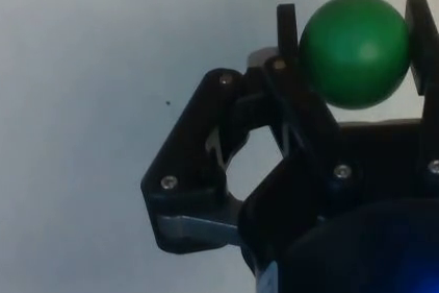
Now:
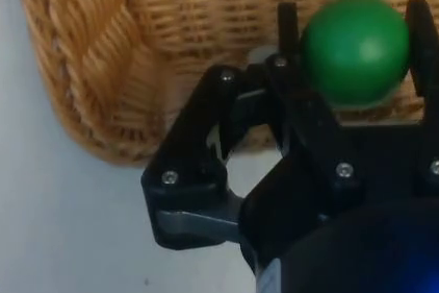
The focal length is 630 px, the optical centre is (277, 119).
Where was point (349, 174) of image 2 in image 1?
moved
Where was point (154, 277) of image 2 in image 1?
[174, 100]
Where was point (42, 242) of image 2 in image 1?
[63, 57]
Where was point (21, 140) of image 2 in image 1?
out of view
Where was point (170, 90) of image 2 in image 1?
out of view
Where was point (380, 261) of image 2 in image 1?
on the gripper
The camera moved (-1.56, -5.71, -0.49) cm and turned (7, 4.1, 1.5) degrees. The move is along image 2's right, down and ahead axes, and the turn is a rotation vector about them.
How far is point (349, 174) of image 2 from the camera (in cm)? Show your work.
In image 1: it moved, so can't triangulate
Depth ~ 13.3 cm
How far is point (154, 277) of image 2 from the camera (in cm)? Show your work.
In image 1: (174, 100)
Lens distortion: small
With the camera's turn undone = (174, 100) rotated by (-7, -4.1, -1.5) degrees = (127, 181)
Disparity in y = 181 - 277 = -96 px
Pixels from centre = 181 - 119 = 62 px
Depth = (focal length * move down - pixels from centre * move ahead) / disparity = (630 * (-5.71) - 62 * (-0.49)) / (-96) = (-3597.3 - (-30.38)) / (-96) = -3566.92 / (-96) = 37.2 cm
